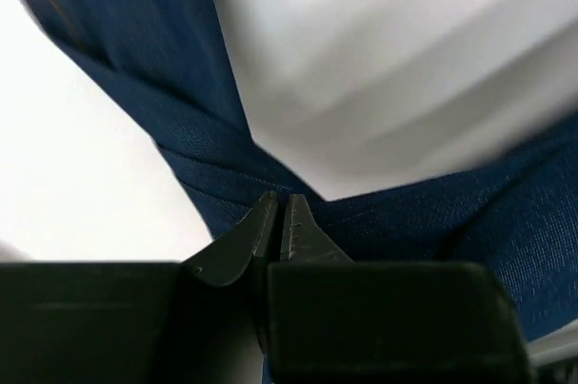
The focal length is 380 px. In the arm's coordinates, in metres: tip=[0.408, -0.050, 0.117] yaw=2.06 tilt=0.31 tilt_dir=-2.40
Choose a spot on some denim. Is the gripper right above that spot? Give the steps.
Denim: at (171, 70)
Where the gripper would land: (303, 96)
Offset right in the image ≈ -0.075 m
Offset up in the image ≈ 0.021 m
Image right, in the arm's axes = (cos(yaw), sin(yaw)) = (cos(2.06), sin(2.06)) = (-0.470, 0.883)
Image up, in the arm's axes = (-sin(yaw), cos(yaw)) = (-0.883, -0.470)
Move = offset right * image right + offset up * image up = -0.075 * (-0.470, 0.883) + 0.021 * (-0.883, -0.470) = (0.017, -0.076) m
New position = tip + move = (0.408, -0.050) + (0.017, -0.076) = (0.425, -0.126) m
Distance to move = sqrt(0.017^2 + (-0.076)^2) = 0.078 m
Lined up (within 0.02 m)? 0.078 >= 0.02, so no
